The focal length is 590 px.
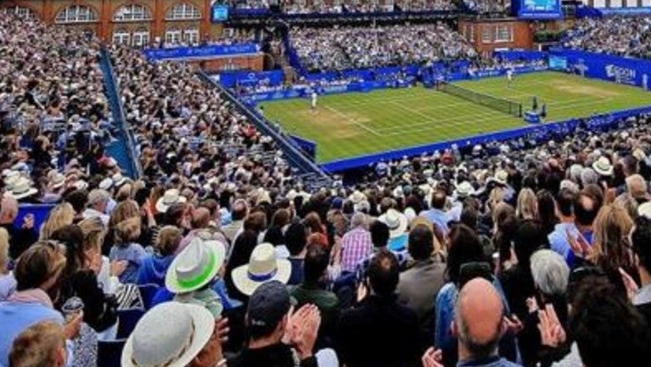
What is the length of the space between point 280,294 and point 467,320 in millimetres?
1291

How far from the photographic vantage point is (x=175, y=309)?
11.4ft

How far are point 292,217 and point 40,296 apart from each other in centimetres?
515

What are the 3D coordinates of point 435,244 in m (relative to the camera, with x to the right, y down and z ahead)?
(1.27, 0.70, 6.89)

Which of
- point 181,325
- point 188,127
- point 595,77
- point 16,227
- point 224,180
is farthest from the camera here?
point 595,77

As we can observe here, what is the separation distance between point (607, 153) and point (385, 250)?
535 inches

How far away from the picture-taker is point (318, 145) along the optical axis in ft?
119

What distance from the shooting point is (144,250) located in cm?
786

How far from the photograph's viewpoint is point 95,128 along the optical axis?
20094 mm

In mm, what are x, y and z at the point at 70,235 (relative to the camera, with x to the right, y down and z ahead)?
(-2697, 540, 6356)

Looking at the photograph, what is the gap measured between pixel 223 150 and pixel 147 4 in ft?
120

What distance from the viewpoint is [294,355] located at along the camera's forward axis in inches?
157

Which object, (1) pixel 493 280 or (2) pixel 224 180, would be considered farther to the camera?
(2) pixel 224 180

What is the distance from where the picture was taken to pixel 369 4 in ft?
232

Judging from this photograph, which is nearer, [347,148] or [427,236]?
[427,236]

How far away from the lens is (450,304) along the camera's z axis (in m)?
4.81

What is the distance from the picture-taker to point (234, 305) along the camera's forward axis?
609 cm

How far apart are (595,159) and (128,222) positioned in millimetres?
11791

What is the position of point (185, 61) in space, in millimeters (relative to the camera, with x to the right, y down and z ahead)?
(-12433, -10919, 52415)

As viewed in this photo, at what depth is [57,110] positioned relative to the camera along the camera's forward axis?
2016cm

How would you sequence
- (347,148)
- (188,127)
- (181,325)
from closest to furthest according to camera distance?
(181,325) → (188,127) → (347,148)

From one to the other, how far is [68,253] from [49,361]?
2.63m

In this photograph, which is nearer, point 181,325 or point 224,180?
point 181,325
